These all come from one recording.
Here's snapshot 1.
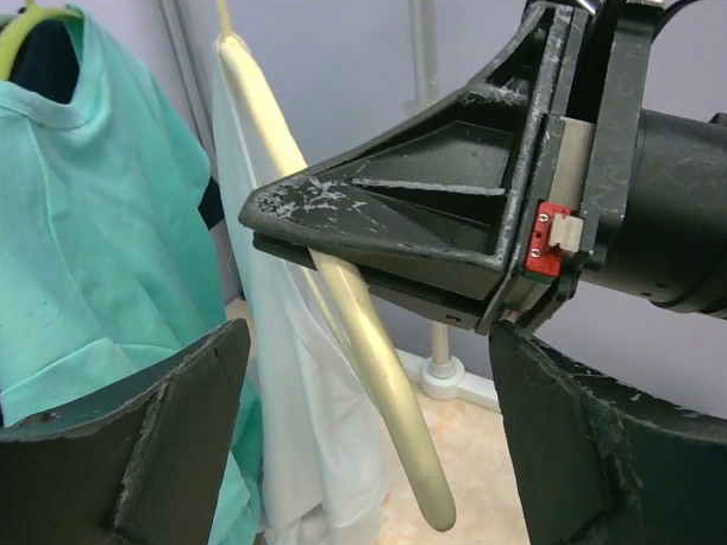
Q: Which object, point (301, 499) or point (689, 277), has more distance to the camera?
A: Point (301, 499)
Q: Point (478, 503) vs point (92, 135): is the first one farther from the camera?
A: Yes
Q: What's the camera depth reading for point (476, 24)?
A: 0.426 m
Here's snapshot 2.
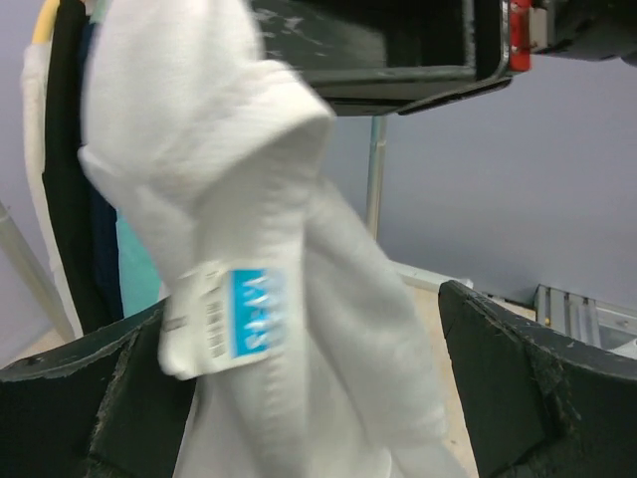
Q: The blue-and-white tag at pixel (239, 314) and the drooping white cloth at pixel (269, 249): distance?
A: 0.015 m
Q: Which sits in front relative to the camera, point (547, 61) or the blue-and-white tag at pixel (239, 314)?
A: The blue-and-white tag at pixel (239, 314)
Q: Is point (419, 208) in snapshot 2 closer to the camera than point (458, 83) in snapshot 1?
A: No
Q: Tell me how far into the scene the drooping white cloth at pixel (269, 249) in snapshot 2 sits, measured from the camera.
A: 0.084 m
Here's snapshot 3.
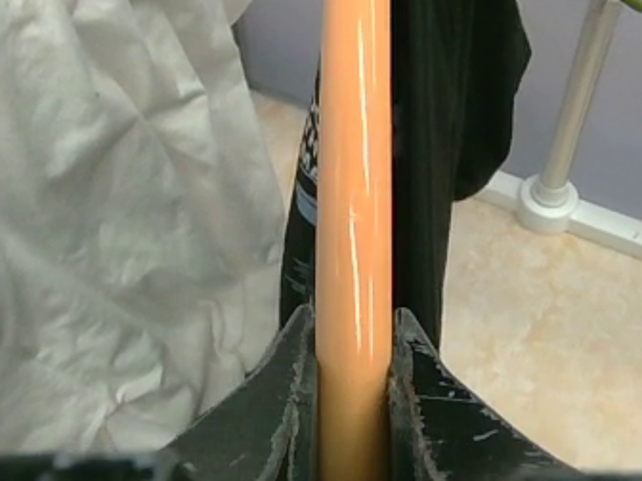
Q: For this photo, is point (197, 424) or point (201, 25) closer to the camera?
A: Point (197, 424)
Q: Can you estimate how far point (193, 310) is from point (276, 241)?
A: 0.085 m
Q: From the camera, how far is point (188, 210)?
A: 0.493 m
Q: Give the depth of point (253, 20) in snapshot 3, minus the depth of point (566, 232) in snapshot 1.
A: 0.727 m
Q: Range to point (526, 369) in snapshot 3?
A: 0.618 m
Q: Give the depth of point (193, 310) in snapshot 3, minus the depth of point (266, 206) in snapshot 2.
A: 0.463 m
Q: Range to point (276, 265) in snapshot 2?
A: 0.085 m
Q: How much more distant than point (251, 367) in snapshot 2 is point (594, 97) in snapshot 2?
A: 0.419 m
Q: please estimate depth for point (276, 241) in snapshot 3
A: 0.584 m
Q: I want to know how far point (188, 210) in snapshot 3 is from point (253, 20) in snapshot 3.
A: 0.410 m
